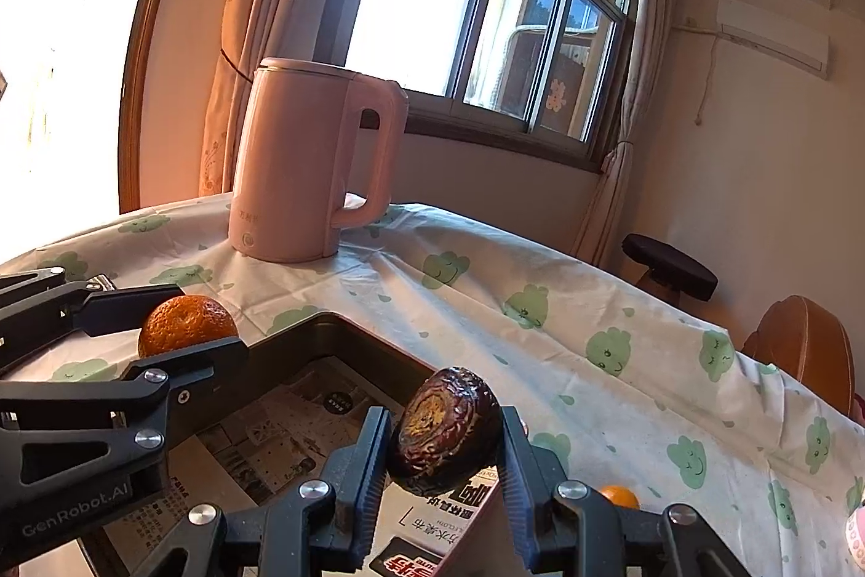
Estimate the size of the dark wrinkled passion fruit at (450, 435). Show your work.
Real size ≈ 3.8 cm
Endpoints: (414, 494), (484, 381)
Size in the image = √((484 − 414)² + (494 − 381)²) = 133 px
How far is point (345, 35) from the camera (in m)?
0.873
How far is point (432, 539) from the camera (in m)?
0.163
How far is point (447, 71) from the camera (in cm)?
125.2
